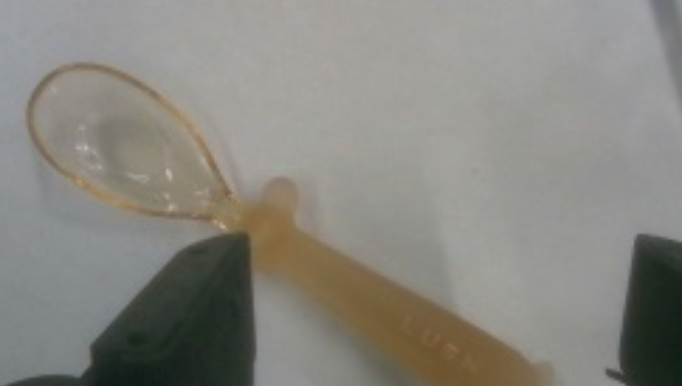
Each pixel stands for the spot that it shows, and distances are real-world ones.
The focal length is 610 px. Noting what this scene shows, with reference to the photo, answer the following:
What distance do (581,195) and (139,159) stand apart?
0.114m

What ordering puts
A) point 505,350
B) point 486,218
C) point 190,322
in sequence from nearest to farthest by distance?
point 190,322 → point 505,350 → point 486,218

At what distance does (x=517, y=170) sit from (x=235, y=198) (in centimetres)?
7.3

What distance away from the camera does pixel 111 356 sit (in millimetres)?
67

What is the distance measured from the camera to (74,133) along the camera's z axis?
153 mm

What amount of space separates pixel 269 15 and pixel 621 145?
3.97 inches

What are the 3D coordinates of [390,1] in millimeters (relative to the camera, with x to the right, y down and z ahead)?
(14, -51, 167)

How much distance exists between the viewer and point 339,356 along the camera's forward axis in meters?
0.148

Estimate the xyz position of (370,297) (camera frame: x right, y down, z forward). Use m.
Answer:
(0.007, 0.024, 0.137)

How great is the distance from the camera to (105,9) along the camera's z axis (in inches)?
6.29

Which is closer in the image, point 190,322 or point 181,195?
point 190,322

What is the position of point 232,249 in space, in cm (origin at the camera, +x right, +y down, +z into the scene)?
(-1.6, 0.9, 9.4)

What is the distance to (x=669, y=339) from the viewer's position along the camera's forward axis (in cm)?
8.4

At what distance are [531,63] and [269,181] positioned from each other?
0.078 meters

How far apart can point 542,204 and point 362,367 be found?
6.4 cm

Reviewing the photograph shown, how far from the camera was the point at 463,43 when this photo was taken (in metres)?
0.166

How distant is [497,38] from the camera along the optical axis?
0.550 feet

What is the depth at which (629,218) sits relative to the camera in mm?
161

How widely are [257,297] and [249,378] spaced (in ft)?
0.170

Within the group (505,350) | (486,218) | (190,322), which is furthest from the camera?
(486,218)

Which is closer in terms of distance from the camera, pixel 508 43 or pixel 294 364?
pixel 294 364

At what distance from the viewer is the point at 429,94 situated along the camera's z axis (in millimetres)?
163

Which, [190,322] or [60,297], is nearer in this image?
[190,322]
